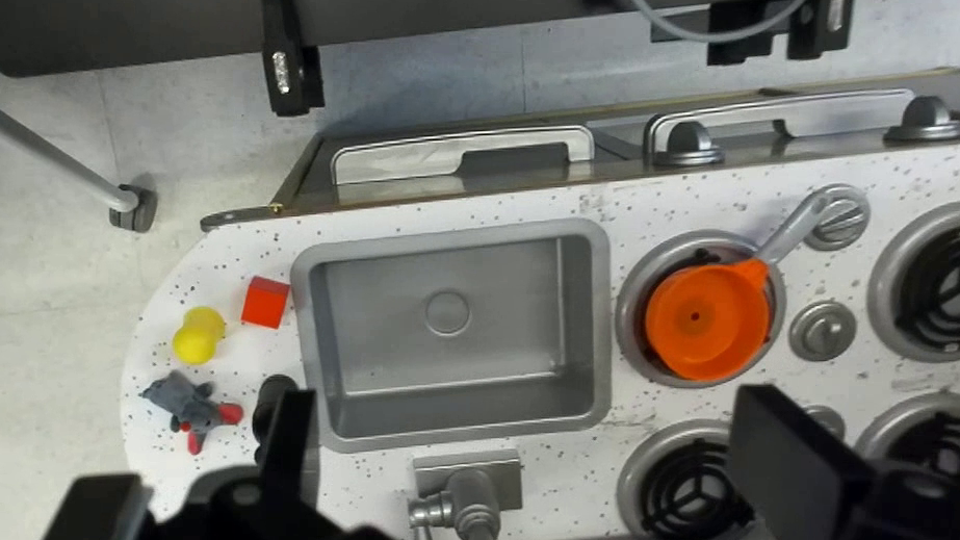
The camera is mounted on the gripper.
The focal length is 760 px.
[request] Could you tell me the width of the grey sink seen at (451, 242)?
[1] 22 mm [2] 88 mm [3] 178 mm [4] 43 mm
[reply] [3]
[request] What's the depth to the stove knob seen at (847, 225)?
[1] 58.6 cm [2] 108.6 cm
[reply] [1]
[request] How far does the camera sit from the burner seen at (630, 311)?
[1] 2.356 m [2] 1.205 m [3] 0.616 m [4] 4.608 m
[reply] [3]
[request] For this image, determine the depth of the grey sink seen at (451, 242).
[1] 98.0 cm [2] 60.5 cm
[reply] [2]
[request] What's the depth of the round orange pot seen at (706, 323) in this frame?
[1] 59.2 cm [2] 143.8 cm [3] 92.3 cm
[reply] [1]
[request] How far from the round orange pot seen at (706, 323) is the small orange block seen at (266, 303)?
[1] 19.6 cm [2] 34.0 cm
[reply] [2]
